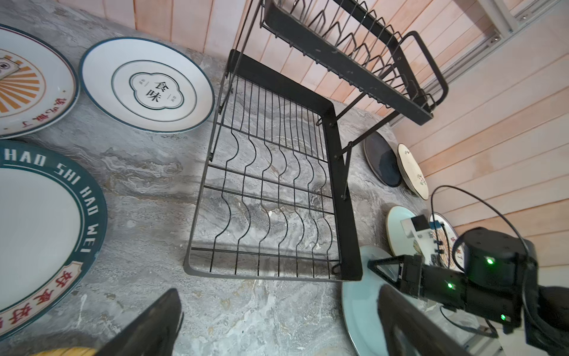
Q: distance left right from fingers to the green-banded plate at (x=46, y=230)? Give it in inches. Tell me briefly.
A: Just about 10.5 in to the left.
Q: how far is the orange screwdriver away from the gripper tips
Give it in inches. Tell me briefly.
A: I can't see the orange screwdriver here.
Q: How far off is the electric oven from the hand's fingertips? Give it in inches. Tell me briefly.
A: I can't tell, because I don't see any electric oven.
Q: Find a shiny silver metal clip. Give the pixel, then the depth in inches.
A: This photo doesn't show any shiny silver metal clip.
